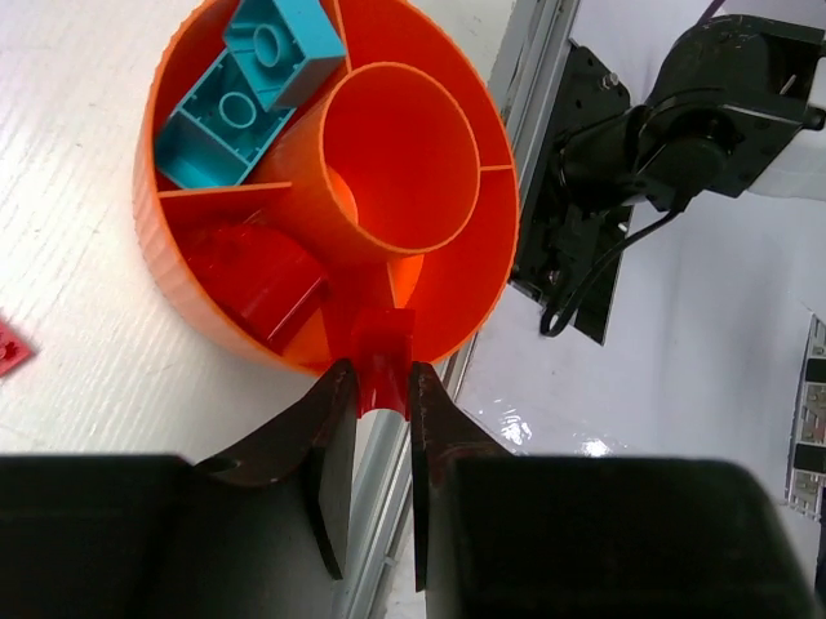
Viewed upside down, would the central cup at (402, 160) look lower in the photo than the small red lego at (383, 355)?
Yes
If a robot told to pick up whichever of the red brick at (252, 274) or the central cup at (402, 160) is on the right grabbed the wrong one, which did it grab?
The red brick
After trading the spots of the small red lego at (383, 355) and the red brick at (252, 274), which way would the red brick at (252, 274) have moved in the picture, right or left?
Right
